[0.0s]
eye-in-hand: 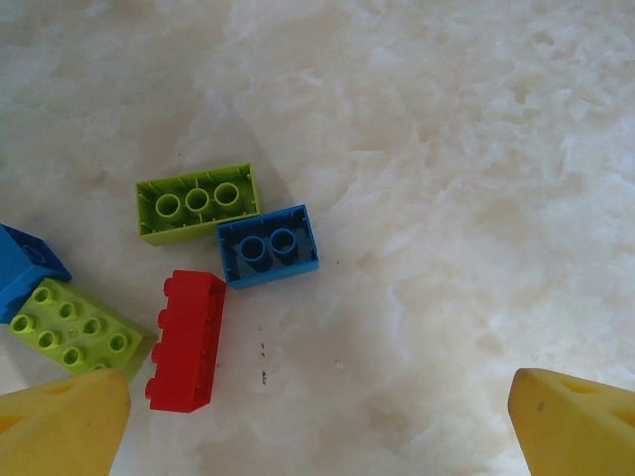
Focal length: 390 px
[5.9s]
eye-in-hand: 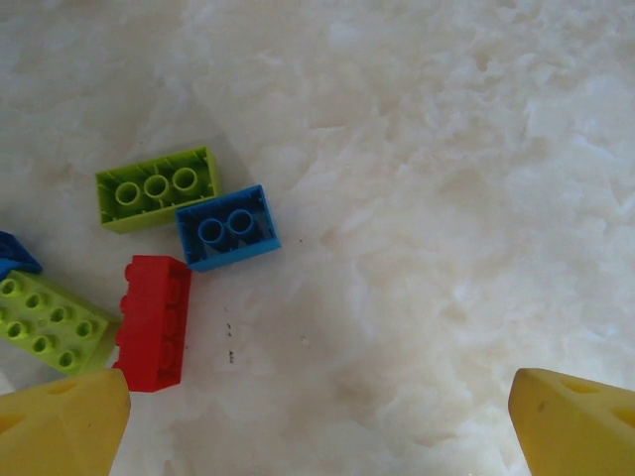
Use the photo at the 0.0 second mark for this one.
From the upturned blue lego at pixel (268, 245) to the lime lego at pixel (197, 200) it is 4.7 cm.
